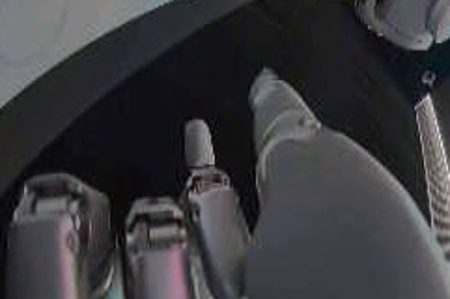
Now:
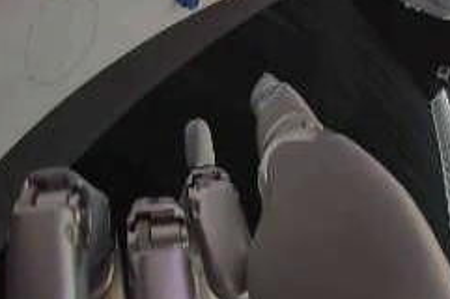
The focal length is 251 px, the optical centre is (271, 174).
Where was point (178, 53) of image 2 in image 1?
[154, 41]
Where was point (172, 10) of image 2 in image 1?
out of view
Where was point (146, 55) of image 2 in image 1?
[120, 40]
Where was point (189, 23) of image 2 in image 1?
[165, 10]
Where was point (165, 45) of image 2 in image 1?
[140, 32]
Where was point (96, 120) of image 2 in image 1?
[68, 104]
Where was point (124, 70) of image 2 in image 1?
[97, 54]
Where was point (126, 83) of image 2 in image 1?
[99, 68]
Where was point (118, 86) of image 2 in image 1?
[91, 71]
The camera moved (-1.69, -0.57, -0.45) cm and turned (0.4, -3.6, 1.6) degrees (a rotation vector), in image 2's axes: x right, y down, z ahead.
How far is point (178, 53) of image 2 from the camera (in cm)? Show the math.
Same point in image 1: (154, 41)
Lens distortion: too large to triangulate
Depth by eye: about 35.4 cm
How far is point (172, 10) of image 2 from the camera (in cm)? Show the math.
Same point in image 1: out of view, so can't triangulate
Depth by eye: about 24.9 cm
